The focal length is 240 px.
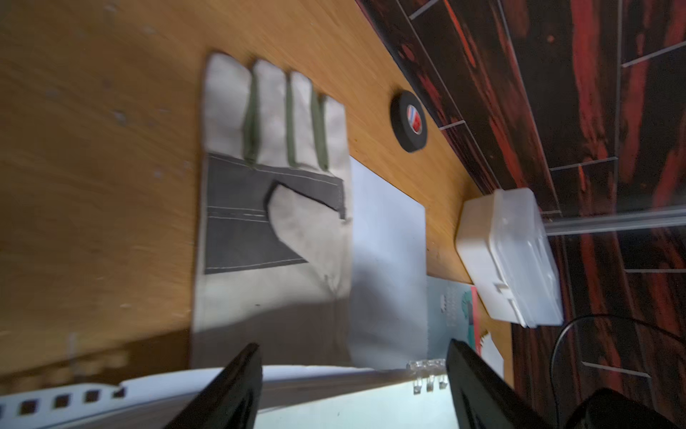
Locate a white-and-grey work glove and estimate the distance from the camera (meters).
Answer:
(275, 207), 0.203 meters

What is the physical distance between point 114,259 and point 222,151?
89mm

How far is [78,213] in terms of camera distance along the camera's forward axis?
0.123 m

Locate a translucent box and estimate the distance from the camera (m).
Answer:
(508, 256), 0.423 m

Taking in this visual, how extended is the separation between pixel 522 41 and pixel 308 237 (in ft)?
1.297

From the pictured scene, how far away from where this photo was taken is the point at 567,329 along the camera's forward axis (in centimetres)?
64.4

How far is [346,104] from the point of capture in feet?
0.963

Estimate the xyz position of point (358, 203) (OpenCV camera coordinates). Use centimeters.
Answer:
(1.0, -1.3, 28.2)

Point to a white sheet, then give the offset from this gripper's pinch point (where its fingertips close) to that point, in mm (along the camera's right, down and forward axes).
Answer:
[386,259], offset (46, 2, 212)

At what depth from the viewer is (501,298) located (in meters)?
0.496

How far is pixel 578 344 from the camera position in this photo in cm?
62.0

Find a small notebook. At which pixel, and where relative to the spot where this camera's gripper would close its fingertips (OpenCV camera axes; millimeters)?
(456, 307), offset (195, 107, 344)

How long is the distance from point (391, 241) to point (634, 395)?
2.335 feet

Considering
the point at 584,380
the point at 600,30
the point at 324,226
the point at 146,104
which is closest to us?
the point at 146,104

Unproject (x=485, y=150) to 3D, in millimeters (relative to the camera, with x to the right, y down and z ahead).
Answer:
(311, -141, 552)

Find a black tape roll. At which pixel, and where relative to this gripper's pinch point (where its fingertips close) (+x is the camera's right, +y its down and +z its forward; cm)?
(408, 121), offset (9.1, -18.8, 27.6)

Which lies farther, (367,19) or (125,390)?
(367,19)

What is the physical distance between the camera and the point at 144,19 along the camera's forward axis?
0.154m

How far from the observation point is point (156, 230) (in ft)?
0.477

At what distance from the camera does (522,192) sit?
1.505 ft

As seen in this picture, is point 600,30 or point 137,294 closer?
point 137,294

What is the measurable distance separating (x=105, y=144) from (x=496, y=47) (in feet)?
1.506
